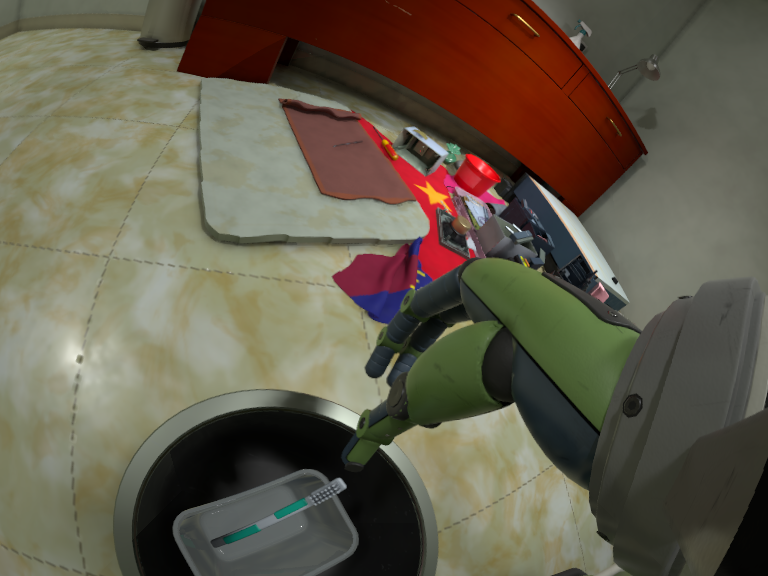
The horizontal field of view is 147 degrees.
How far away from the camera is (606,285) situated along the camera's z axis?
891mm

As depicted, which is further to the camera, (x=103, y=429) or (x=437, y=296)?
(x=103, y=429)

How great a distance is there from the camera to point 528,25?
64.8 centimetres

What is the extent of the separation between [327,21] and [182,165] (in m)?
0.68

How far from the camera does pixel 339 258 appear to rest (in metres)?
0.52

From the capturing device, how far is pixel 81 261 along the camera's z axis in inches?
10.32

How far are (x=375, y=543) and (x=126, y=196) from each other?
596mm

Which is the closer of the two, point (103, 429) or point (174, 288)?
point (103, 429)

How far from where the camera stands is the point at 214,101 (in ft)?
1.97

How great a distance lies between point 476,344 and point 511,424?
1.736ft

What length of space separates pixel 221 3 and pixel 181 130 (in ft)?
1.83

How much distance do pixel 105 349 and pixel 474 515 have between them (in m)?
0.55

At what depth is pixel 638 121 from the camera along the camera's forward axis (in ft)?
3.69

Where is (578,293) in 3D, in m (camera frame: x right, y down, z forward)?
(0.054, 0.002, 0.071)

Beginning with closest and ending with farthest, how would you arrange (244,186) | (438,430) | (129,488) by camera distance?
(129,488)
(438,430)
(244,186)

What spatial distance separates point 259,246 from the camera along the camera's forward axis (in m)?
0.45

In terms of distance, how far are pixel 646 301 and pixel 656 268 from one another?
0.560 feet

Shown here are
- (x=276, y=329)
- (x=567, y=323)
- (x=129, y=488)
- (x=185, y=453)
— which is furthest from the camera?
(x=276, y=329)

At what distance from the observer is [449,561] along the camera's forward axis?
28.5 centimetres

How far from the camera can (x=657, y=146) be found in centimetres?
102.2

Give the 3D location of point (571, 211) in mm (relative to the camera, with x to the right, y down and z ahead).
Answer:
(1018, -415, 1371)

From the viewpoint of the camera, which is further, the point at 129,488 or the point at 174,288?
the point at 174,288

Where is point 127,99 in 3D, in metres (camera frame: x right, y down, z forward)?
(-0.669, -0.492, 0.463)
